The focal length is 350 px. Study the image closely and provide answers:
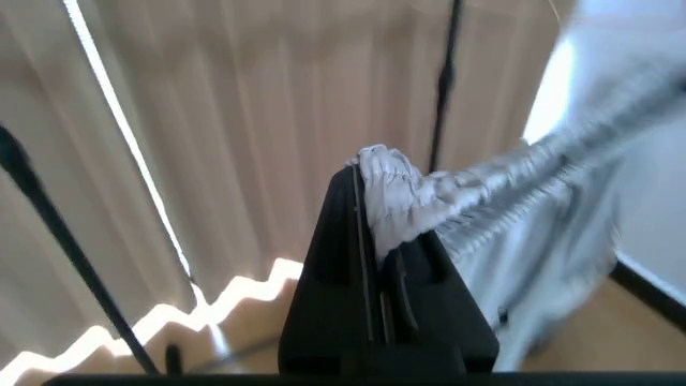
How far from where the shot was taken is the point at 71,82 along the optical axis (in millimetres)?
718

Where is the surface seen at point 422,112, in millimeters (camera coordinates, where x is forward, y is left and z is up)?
(1154, -268, 255)

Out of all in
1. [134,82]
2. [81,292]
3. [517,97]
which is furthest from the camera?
[517,97]

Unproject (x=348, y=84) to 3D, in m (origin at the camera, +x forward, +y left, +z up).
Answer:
(0.981, -0.023, 0.294)

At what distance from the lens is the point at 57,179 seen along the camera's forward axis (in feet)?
2.67

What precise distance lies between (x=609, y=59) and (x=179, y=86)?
50.86 inches

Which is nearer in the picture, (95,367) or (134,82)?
(134,82)

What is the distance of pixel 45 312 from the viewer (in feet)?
3.29

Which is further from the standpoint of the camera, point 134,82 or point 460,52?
point 460,52

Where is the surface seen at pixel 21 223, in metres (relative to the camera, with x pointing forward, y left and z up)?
(0.836, 0.758, -0.081)

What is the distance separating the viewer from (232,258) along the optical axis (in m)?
1.17

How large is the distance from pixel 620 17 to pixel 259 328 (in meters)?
1.49

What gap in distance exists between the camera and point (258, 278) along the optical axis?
123.9 cm

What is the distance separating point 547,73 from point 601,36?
184 mm

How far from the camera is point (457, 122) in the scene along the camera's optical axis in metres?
1.24

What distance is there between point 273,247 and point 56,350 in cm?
72.1

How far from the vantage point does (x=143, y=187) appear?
89.0cm

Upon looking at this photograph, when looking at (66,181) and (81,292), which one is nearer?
(66,181)

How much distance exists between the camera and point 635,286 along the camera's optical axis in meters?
1.22

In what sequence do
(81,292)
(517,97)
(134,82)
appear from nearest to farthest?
(134,82)
(81,292)
(517,97)

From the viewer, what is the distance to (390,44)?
0.97 metres

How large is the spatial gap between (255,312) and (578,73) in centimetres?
138.8

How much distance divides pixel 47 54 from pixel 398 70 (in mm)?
816
